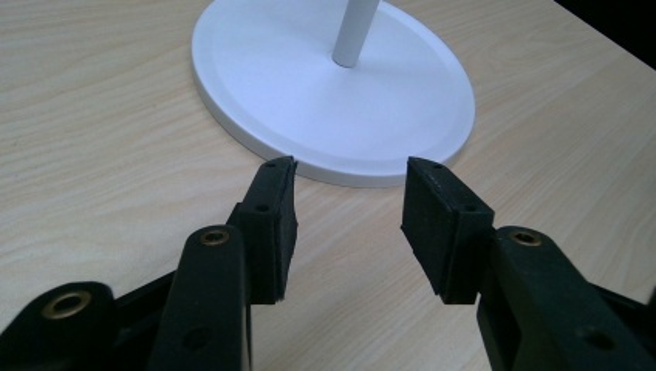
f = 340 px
What is the distance between the camera and point (468, 262)?
about 3.2 inches

What is the distance between the camera and point (123, 262)?
about 5.7 inches

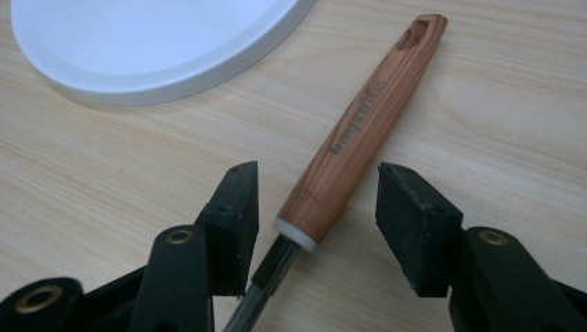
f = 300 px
What is the distance between the camera and point (68, 125)?
about 6.6 inches

What is the distance between the camera and point (334, 285)?
about 4.7 inches

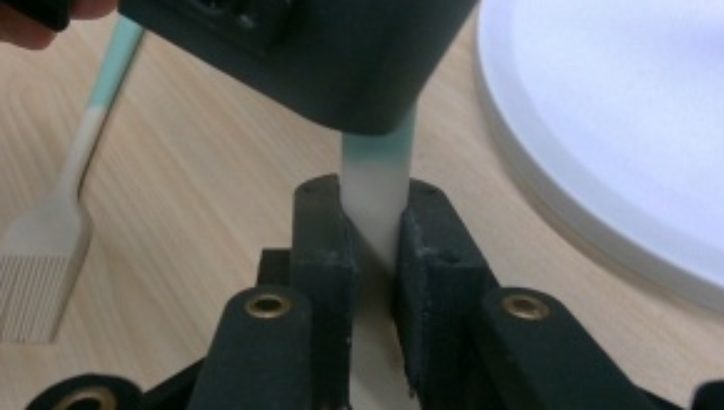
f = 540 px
What is the distance between the camera and point (617, 341)?
about 6.3 inches

What is the distance between the camera and point (463, 198)?
about 7.3 inches

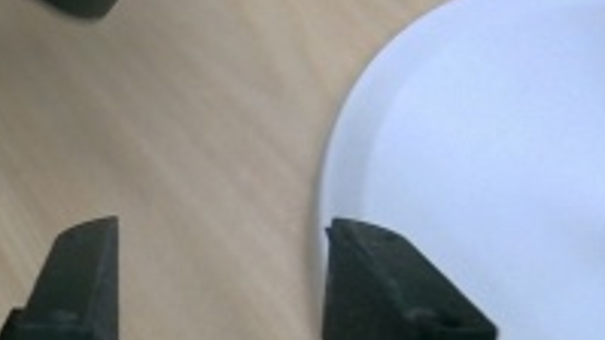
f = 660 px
What is the distance between the camera and point (521, 180)?
about 8.3 inches

What is the distance between the camera and point (256, 223)?
about 7.9 inches

